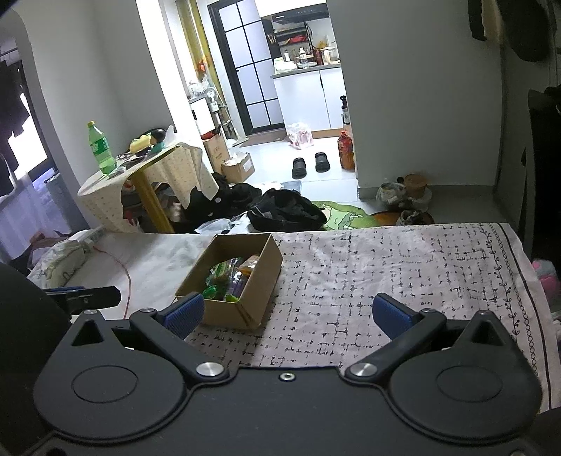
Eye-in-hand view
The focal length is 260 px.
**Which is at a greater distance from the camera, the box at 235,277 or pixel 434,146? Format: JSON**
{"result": "pixel 434,146"}

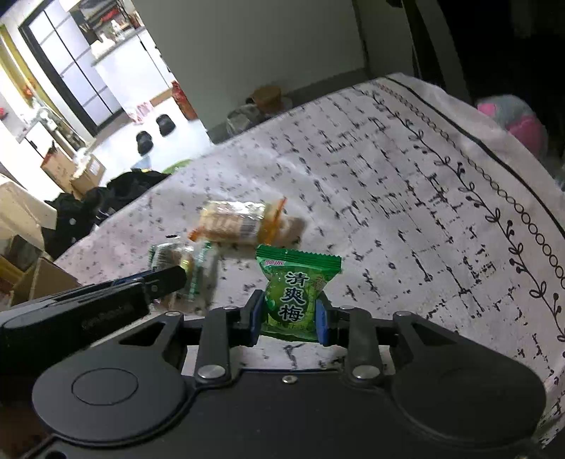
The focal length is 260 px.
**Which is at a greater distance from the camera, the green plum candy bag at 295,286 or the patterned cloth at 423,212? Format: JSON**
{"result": "patterned cloth"}

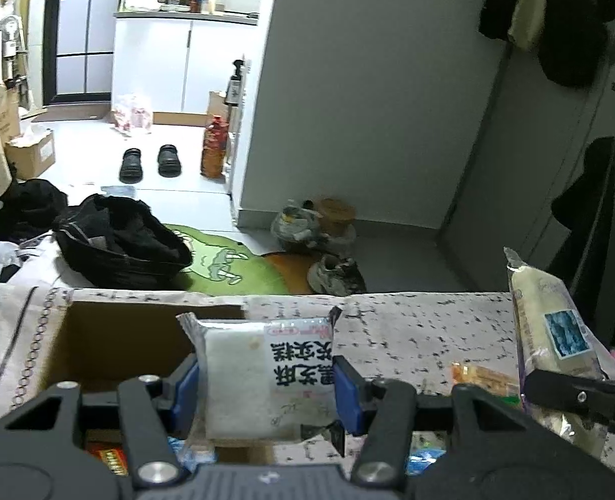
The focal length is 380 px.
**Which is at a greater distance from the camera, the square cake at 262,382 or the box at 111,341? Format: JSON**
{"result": "box"}

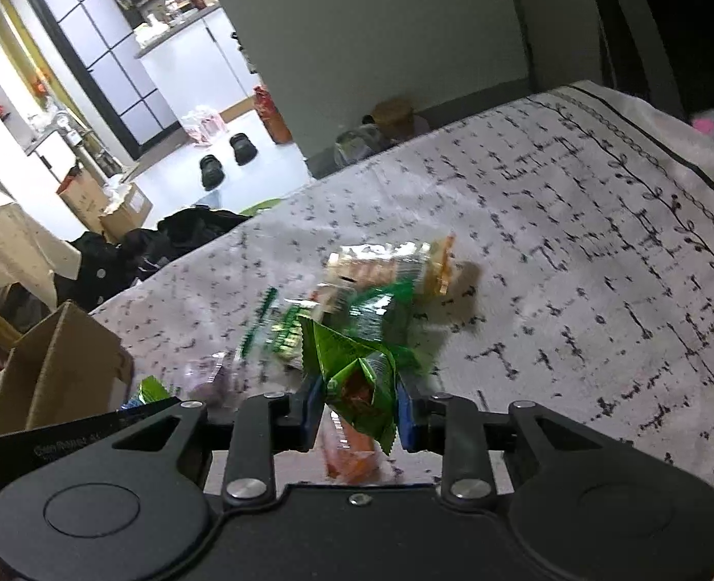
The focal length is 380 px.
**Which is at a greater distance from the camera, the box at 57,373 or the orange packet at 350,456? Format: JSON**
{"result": "box"}

